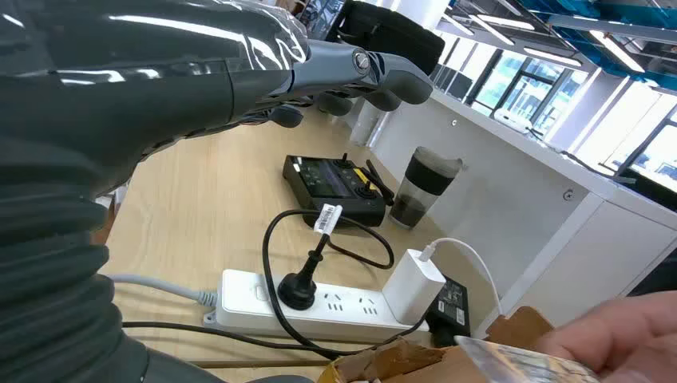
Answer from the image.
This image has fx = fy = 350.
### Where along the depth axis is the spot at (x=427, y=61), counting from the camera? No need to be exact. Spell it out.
Ninety-three centimetres

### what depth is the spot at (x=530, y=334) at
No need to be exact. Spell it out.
Twenty-seven centimetres

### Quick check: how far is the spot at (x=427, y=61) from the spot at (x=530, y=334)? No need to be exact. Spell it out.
Eighty-one centimetres

